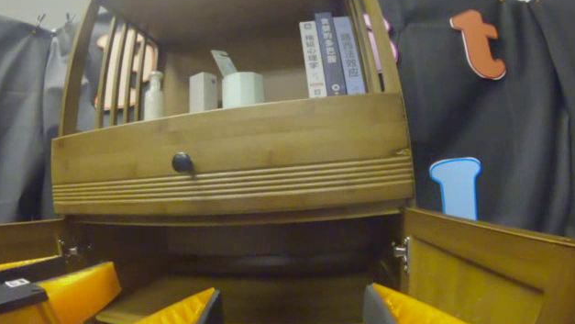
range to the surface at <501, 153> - 26.7 inches
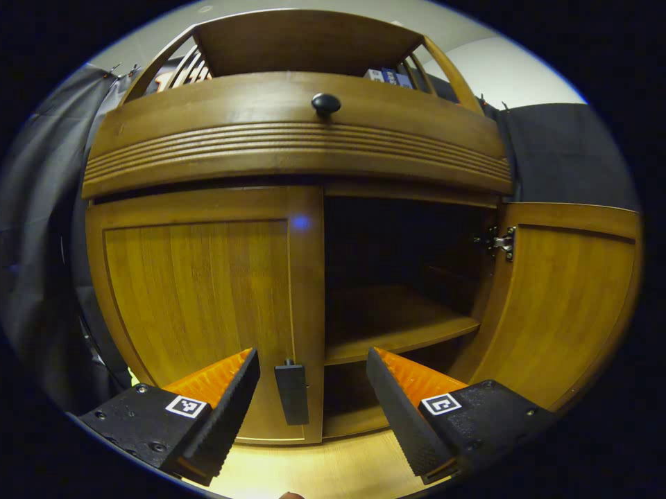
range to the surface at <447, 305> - 15.1 inches
